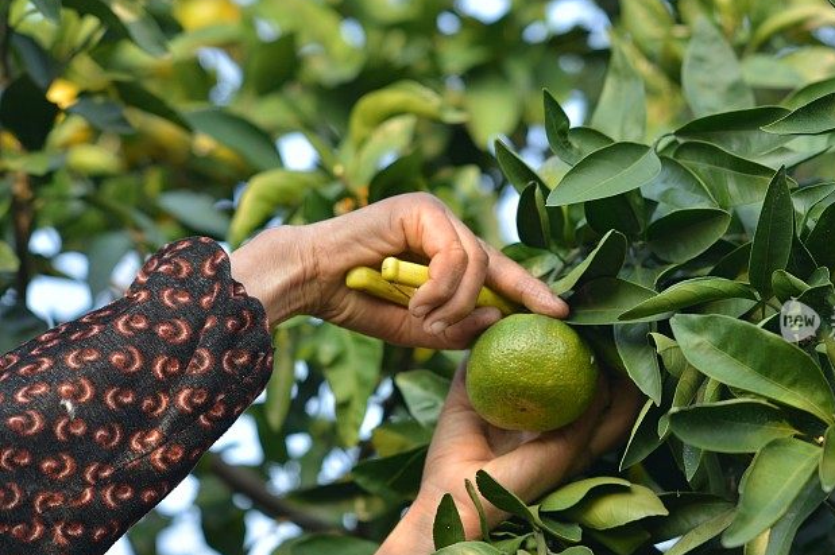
Is the yellow pruning shears seen at (409, 282) less than 45 cm from the camera? -> no
How far does the yellow fruit seen at (530, 373) lie from the point of view of this shot? -> 96.1 cm
Can you tell how far point (457, 427) is from the camera? -> 103.8 cm
Tell me the distance between the camera and point (374, 477). -> 109.0 cm
